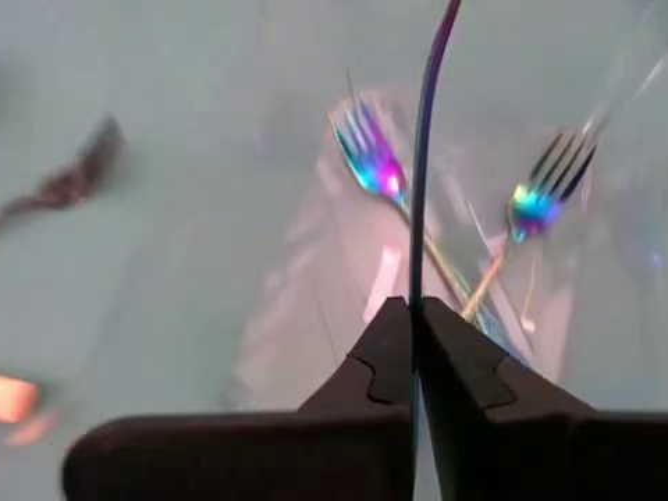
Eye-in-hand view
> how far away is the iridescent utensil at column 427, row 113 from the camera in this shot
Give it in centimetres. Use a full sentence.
The iridescent utensil at column 427, row 113 sits 25.1 cm from the camera.
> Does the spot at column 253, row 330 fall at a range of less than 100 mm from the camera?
nope
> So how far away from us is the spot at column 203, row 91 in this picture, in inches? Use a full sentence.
In camera coordinates, the spot at column 203, row 91 has a depth of 11.3 in.
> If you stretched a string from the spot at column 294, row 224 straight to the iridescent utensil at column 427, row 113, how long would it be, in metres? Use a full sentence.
Going straight from the spot at column 294, row 224 to the iridescent utensil at column 427, row 113 covers 0.098 m.
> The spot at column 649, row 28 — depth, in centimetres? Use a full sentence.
Measured from the camera, the spot at column 649, row 28 is 25.2 cm away.
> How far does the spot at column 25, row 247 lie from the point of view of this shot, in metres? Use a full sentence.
The range from the camera to the spot at column 25, row 247 is 0.268 m.
